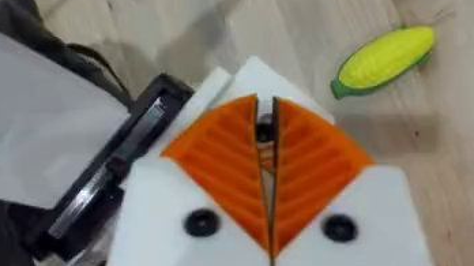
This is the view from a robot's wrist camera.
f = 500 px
How wide should I open the fingers to get around the vegetable seen at [383, 62]?

about 3.8cm

how long the vegetable seen at [383, 62] is?

about 9.5cm

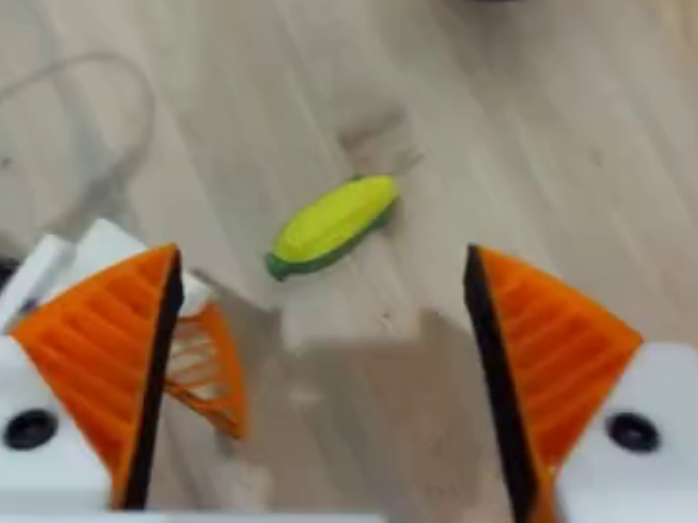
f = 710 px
How wide should I open the fingers to get around the yellow-green vegetable seen at [334, 225]?

about 3.6cm

how long the yellow-green vegetable seen at [334, 225] is?

about 9.6cm

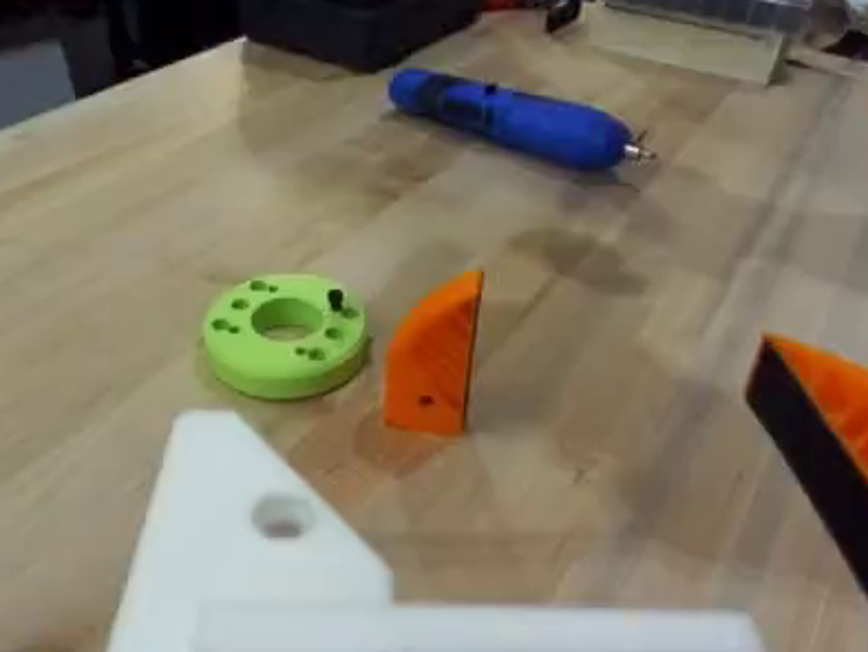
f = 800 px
How wide should I open the fingers to get around the screwdriver seen at [515, 118]?

about 4.5cm

how long the screwdriver seen at [515, 118] is?

about 21.6cm

